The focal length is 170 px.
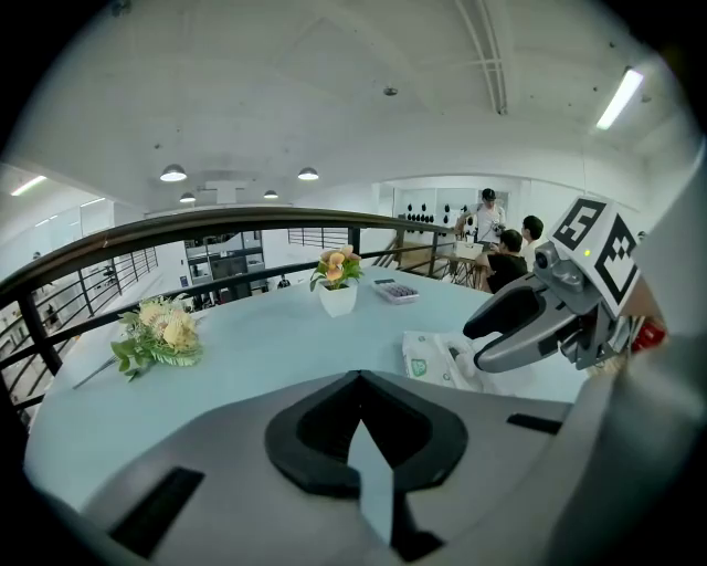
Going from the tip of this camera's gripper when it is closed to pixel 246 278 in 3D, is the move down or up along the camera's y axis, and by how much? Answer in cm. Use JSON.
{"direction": "up", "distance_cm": 8.3}

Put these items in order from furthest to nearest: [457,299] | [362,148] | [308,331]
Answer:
[362,148]
[457,299]
[308,331]

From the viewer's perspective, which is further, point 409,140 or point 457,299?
point 409,140

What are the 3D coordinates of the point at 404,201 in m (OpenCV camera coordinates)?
(1.478, -2.610, 4.707)

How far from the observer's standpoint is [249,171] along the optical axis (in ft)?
12.706

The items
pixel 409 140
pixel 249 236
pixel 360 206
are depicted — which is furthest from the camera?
pixel 249 236

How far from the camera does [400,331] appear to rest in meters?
0.313

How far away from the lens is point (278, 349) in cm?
25.0

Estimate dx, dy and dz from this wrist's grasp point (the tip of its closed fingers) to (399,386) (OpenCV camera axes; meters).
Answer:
(0.015, 0.000, -0.030)

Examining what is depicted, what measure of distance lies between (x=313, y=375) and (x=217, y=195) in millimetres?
6242

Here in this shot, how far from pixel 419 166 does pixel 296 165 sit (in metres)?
3.393

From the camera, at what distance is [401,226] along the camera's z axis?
44.60 inches

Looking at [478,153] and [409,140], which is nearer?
[478,153]

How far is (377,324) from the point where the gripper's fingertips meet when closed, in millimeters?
227

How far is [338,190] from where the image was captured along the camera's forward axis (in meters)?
4.364

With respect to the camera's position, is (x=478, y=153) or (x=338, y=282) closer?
(x=338, y=282)

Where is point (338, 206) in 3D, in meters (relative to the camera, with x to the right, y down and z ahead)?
(-0.520, -2.324, 4.531)

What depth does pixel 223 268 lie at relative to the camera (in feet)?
17.200

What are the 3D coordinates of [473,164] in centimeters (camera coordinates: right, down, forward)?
(212.5, -223.7, 227.2)

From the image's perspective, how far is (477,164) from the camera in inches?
87.59

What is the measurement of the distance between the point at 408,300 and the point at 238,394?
1.322 feet

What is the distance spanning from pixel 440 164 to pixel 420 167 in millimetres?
406

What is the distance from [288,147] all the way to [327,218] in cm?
438.3

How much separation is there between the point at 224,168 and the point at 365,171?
12.823 ft

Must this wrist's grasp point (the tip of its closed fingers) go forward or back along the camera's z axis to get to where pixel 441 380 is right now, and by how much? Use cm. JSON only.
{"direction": "forward", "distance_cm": 3.6}

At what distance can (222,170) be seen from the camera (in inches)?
133.82

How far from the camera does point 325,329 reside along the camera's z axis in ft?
1.021
